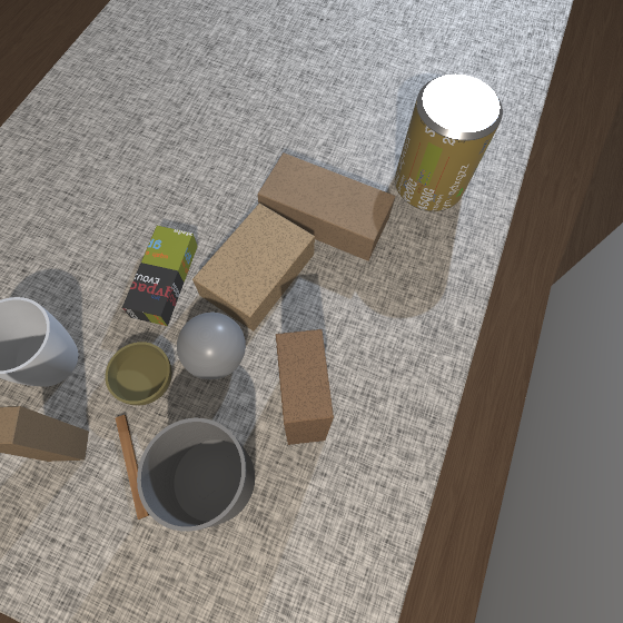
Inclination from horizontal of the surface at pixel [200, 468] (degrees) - 0 degrees
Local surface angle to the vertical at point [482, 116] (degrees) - 90 degrees
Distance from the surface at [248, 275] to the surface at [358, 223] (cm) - 11.3 centimeters
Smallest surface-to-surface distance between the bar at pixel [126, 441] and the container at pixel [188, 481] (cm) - 2.1 centimeters
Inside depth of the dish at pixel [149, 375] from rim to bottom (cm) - 1.5 centimeters
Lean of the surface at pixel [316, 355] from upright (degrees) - 90 degrees
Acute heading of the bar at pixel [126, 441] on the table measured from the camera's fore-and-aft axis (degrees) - 24 degrees
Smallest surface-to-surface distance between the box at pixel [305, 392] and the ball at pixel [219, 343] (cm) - 3.3 centimeters
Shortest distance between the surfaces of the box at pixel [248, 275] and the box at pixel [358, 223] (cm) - 0.6 centimeters
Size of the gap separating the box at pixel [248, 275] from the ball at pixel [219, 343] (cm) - 0.9 centimeters
